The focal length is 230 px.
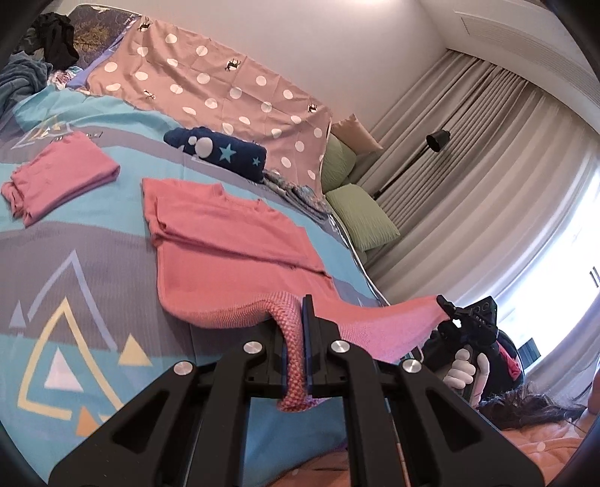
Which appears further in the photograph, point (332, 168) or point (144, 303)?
point (332, 168)

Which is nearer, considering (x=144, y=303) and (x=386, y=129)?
(x=144, y=303)

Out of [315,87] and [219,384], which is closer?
[219,384]

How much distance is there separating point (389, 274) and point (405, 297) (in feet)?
0.64

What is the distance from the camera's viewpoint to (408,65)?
130.5cm

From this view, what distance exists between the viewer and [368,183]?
5.510 ft

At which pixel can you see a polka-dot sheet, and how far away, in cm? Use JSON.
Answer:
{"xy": [224, 89], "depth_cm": 95.1}

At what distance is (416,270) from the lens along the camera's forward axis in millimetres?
1323

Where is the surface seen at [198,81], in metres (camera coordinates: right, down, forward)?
(-0.486, -0.806, 0.853)

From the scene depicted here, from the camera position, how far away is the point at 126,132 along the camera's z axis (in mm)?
421

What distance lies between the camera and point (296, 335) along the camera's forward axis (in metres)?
0.09

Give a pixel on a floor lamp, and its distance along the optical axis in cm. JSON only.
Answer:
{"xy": [435, 142], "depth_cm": 111.7}

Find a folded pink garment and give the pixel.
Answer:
(56, 172)

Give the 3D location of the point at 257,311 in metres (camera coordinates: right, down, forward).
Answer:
(-0.019, 0.033, 0.106)

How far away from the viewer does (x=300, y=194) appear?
2.373ft

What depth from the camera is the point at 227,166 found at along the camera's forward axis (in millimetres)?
652

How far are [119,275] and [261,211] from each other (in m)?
0.37

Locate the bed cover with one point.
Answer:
[93,281]

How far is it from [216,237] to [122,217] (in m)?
0.16

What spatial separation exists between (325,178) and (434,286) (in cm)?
102.0

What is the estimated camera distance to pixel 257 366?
7.3cm
